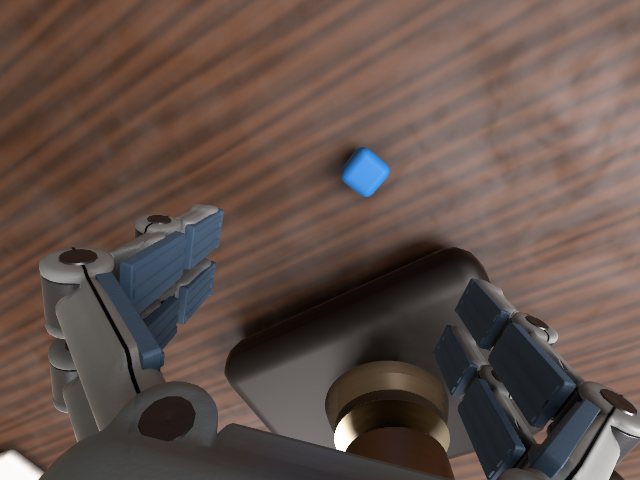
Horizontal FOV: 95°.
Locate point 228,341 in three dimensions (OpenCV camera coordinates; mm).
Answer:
(-85, 95, 274)

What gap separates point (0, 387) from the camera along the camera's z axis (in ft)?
1.038

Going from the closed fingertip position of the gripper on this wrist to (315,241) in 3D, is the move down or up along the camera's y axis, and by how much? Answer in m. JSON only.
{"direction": "up", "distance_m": 0.022}

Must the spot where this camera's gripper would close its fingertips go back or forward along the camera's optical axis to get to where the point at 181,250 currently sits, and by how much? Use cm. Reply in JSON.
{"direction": "back", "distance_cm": 4.1}

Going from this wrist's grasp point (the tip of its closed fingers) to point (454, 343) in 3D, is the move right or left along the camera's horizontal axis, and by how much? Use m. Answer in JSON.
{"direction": "right", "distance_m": 0.056}

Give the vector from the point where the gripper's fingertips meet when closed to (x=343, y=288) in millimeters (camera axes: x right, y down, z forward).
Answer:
(12, 18, 99)

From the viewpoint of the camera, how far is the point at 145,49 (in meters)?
0.190

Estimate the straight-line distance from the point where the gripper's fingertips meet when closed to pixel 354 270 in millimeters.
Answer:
94

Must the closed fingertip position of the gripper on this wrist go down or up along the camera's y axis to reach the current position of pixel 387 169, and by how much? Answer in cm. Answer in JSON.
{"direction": "up", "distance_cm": 6.8}

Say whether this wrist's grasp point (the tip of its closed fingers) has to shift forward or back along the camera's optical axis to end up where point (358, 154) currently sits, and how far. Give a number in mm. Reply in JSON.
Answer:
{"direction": "forward", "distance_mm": 38}

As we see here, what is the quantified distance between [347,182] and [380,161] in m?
0.024

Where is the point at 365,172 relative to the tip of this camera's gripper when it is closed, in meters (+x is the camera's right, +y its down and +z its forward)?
(0.021, -0.066, 0.039)

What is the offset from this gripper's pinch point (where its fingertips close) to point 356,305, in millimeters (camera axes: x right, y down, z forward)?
(19, 24, 64)

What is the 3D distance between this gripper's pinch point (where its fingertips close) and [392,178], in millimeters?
102

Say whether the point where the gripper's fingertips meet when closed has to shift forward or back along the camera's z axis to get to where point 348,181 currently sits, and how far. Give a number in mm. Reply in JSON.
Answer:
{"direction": "forward", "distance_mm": 43}

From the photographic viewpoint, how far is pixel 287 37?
182 millimetres

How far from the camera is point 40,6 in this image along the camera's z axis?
7.26 inches

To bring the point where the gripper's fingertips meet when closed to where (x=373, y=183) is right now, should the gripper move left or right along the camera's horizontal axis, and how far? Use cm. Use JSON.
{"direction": "right", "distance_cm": 2.7}

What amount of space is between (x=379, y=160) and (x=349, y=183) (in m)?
0.023

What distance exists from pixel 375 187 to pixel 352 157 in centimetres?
2.4
